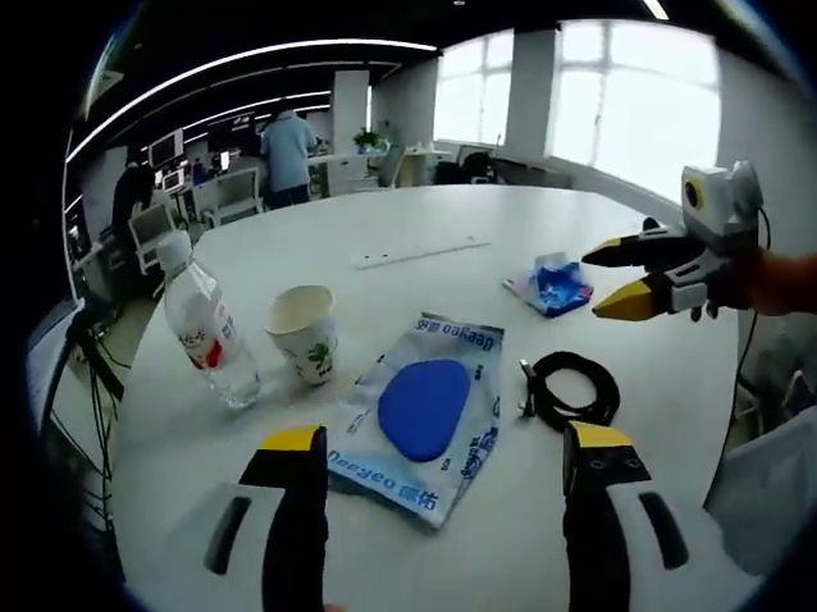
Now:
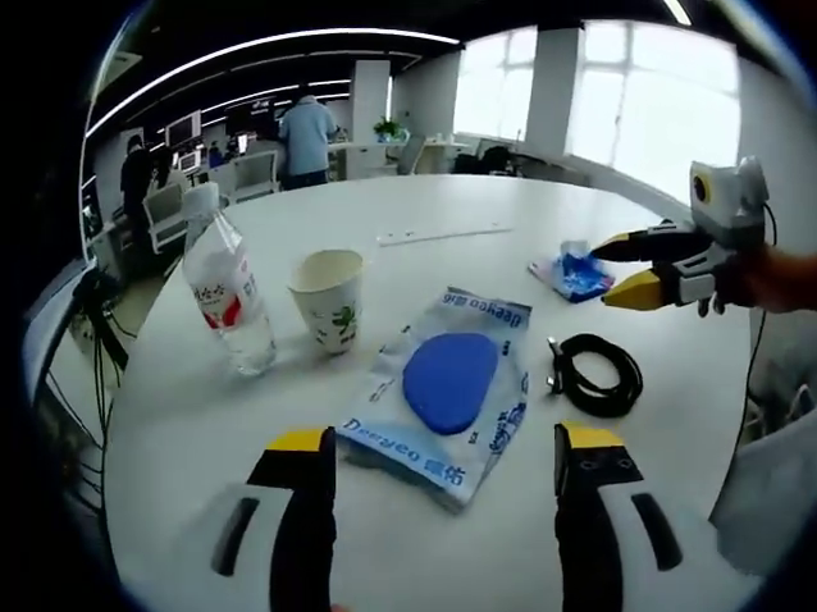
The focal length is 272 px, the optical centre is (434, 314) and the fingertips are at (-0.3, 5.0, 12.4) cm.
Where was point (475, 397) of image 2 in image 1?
[448, 424]
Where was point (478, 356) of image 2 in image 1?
[450, 382]
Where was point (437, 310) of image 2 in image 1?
[410, 337]
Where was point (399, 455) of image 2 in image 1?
[375, 484]
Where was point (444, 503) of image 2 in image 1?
[419, 527]
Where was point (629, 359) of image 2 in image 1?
[606, 374]
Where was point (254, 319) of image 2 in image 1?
[236, 357]
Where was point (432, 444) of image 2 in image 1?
[407, 472]
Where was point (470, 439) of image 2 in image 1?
[443, 466]
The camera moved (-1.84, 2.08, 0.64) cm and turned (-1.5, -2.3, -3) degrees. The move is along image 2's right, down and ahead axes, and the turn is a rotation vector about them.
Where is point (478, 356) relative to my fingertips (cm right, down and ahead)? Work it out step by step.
Same point in image 1: (450, 382)
Lens distortion: small
Without the rotation = (450, 382) rotated by (1.5, 2.3, 3) degrees = (457, 376)
Disparity in x = 457 - 478 = -21 px
Pixels from centre = 457 - 434 = 23 px
Depth = (focal length * move right - pixels from centre * move ahead) / disparity = (272 * (-1.84) - 23 * 0.64) / (-21) = (-500.48 - 14.72) / (-21) = -515.2 / (-21) = 24.5 cm
Right of the camera = (x - centre x) * depth / focal length = (478 - 434) * 24.5 / 272 = 4.0 cm
Down from the camera = (y - centre y) * depth / focal length = (356 - 314) * 24.5 / 272 = 3.8 cm
Offset = (right, down, depth) - fingertips = (4.0, 3.8, 24.5) - (-0.3, 5.0, 12.4) = (4.3, -1.2, 12.1) cm
Between the fingers? no
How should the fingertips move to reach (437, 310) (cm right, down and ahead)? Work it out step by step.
Same point in image 1: (410, 337)
Lens distortion: small
Without the rotation = (410, 337) rotated by (1.5, 2.3, 3) degrees = (420, 329)
Disparity in y = 329 - 310 = 19 px
Pixels from centre = 329 - 314 = 15 px
Depth = (focal length * move down - pixels from centre * move ahead) / disparity = (272 * 2.08 - 15 * 0.64) / 19 = (565.76 - 9.6) / 19 = 556.16 / 19 = 29.3 cm
Right of the camera = (x - centre x) * depth / focal length = (437 - 434) * 29.3 / 272 = 0.3 cm
Down from the camera = (y - centre y) * depth / focal length = (310 - 314) * 29.3 / 272 = -0.4 cm
Offset = (right, down, depth) - fingertips = (0.3, -0.4, 29.3) - (-0.3, 5.0, 12.4) = (0.6, -5.4, 16.9) cm
Between the fingers? no
